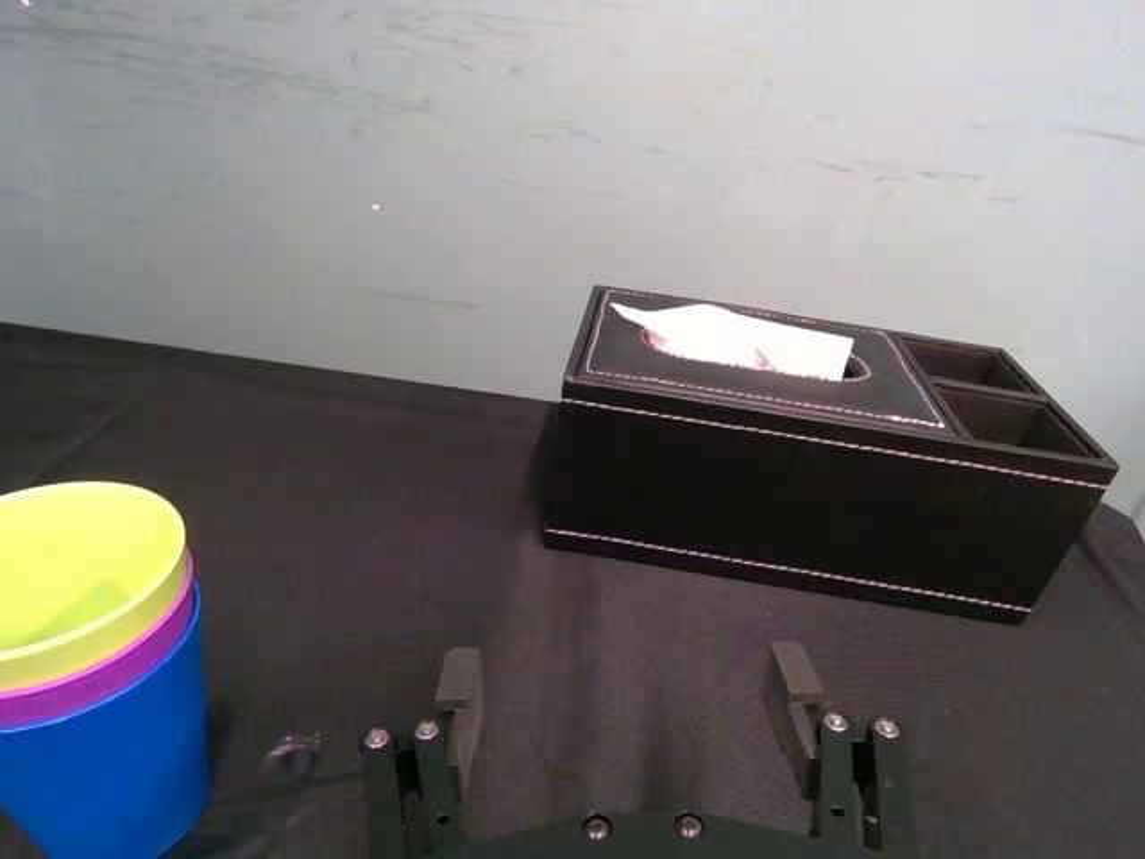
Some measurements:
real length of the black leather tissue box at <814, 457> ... 239 millimetres
